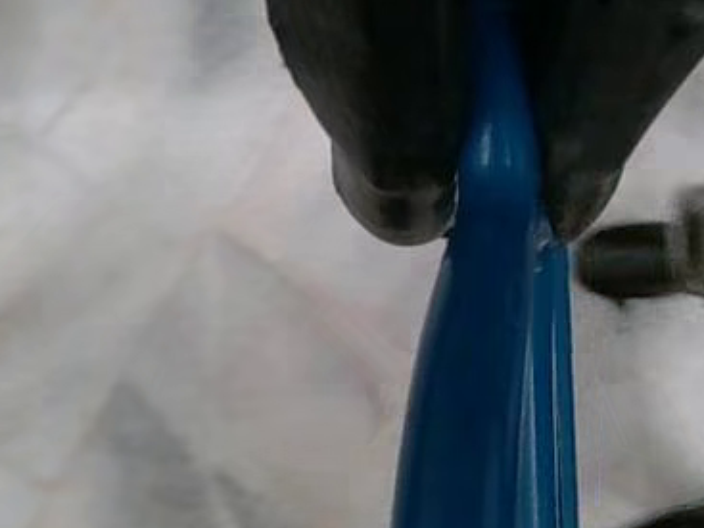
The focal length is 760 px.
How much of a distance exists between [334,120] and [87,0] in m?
0.77

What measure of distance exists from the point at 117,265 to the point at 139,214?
0.05 m

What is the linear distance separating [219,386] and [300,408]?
0.262 ft

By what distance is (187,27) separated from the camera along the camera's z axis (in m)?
0.75

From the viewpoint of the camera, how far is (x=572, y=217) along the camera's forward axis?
8.5 centimetres

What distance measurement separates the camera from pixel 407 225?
8.6cm

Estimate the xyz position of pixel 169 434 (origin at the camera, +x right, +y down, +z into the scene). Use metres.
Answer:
(-0.174, 0.165, 0.743)

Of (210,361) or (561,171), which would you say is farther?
(210,361)

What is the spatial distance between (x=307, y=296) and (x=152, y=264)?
0.15 meters

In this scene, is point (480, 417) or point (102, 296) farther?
point (102, 296)

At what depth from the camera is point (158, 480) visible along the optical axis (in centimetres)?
74.4

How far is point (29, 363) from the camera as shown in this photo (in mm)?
759

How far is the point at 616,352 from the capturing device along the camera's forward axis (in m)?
0.69

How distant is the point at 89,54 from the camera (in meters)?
0.76

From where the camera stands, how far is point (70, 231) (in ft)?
2.48

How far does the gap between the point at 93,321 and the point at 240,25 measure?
315 millimetres

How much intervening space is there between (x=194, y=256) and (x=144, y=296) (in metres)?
0.06

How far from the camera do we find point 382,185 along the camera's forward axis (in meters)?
0.08

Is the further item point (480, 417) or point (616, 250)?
point (616, 250)

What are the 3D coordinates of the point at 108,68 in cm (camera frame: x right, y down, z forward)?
(-23.0, -18.5, 75.6)

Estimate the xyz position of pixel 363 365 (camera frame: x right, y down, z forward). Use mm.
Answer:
(12, 97, 725)
